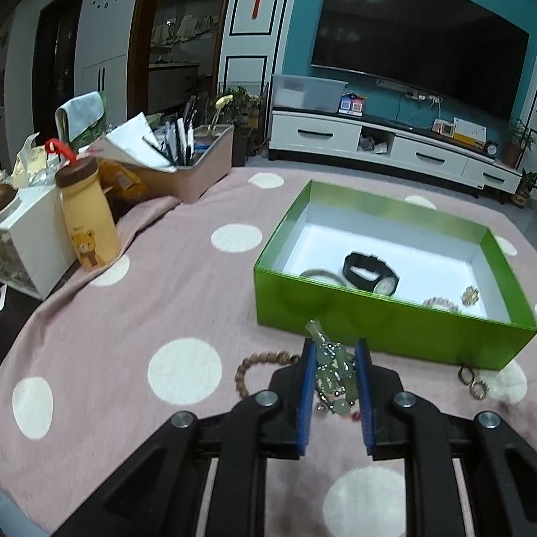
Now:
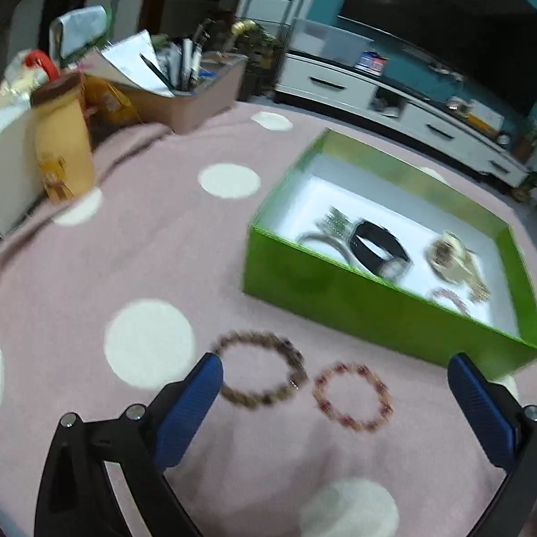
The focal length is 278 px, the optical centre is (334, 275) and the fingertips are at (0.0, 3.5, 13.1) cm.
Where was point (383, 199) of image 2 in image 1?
[370, 230]
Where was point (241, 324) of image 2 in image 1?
[260, 348]
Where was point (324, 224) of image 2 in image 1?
[319, 260]
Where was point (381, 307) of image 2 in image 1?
[379, 319]
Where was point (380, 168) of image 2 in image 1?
[363, 205]
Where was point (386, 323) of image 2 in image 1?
[385, 332]
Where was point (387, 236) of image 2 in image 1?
[374, 261]
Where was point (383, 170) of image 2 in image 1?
[366, 207]
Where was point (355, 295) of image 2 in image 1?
[355, 311]
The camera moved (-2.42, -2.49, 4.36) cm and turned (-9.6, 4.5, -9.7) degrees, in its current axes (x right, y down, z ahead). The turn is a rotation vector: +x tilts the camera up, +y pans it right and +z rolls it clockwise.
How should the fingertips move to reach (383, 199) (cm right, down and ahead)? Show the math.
Same point in image 1: (370, 230)
Lens distortion: small
Corrected for the turn = (370, 230) rotated by (9.6, -4.5, 9.7) degrees = (360, 186)
Disparity in x = 360 - 383 = -23 px
Pixels from centre = 360 - 334 = 26 px
Depth = (focal length * move right - pixels from centre * move ahead) / disparity = (278 * (-2.42) - 26 * 4.36) / (-23) = (-672.76 - 113.36) / (-23) = -786.12 / (-23) = 34.2 cm
Right of the camera ~ 6.3 cm
Down from the camera ~ -9.8 cm
Offset = (right, down, depth) - fingertips = (6.3, -9.8, 34.2) - (0.0, 3.5, 13.1) = (6.3, -13.3, 21.1) cm
Between the fingers? no
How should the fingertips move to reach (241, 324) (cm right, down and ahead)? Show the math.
Same point in image 1: (260, 348)
Lens distortion: small
Corrected for the turn = (260, 348) rotated by (9.6, -4.5, 9.7) degrees = (231, 286)
Disparity in y = 286 - 324 = -38 px
Pixels from centre = 286 - 275 = 11 px
Depth = (focal length * move down - pixels from centre * move ahead) / disparity = (278 * (-2.49) - 11 * 4.36) / (-38) = (-692.22 - 47.96) / (-38) = -740.18 / (-38) = 19.5 cm
Right of the camera ~ -6.8 cm
Down from the camera ~ 3.6 cm
Offset = (right, down, depth) - fingertips = (-6.8, 3.6, 19.5) - (0.0, 3.5, 13.1) = (-6.8, 0.1, 6.4) cm
Between the fingers? no
